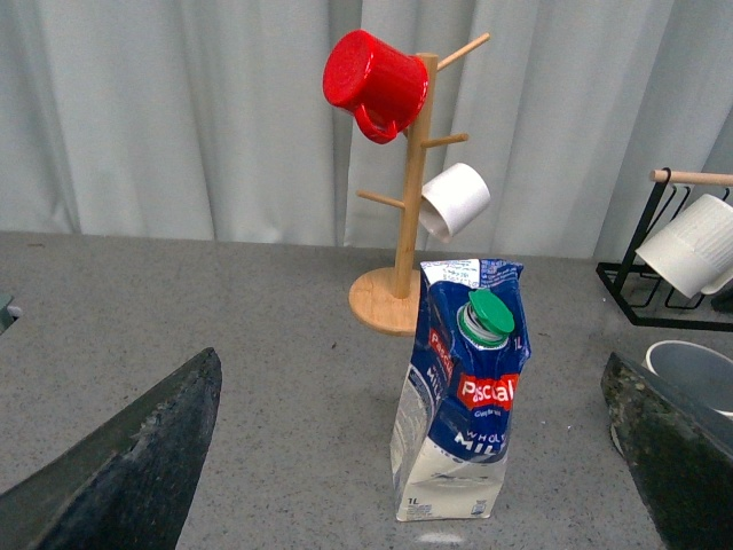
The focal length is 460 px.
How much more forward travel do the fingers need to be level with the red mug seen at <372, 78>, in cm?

Approximately 33.0 cm.

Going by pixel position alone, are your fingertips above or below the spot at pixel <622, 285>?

Below.

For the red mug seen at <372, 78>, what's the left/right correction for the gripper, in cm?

Left 0.4 cm.

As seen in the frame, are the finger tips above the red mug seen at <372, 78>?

No.

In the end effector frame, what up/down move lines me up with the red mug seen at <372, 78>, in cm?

Up 2.4 cm.

